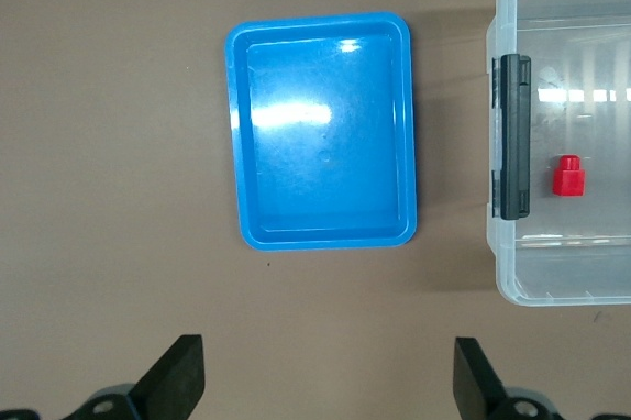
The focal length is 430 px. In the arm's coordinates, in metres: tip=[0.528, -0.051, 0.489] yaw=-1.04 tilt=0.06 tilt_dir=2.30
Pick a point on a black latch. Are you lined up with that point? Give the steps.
Black latch: at (511, 70)
Spot straight below the gripper: (367, 209)
Offset right in the image ≈ 0.161 m
Offset up in the image ≈ 0.168 m
Image right, in the arm's axes = (cos(yaw), sin(yaw)) = (cos(-1.04), sin(-1.04)) = (0.506, -0.862)
Image up, in the arm's axes = (-sin(yaw), cos(yaw)) = (0.862, 0.506)
Move = offset right × image right + offset up × image up = 0.161 × (0.506, -0.862) + 0.168 × (0.862, 0.506) = (0.226, -0.054) m
New position = tip + move = (0.528, -0.051) + (0.226, -0.054) = (0.754, -0.105) m
Distance to move = √(0.226² + (-0.054)²) = 0.232 m
Lined up (within 0.02 m)? 0.232 ≥ 0.02, so no
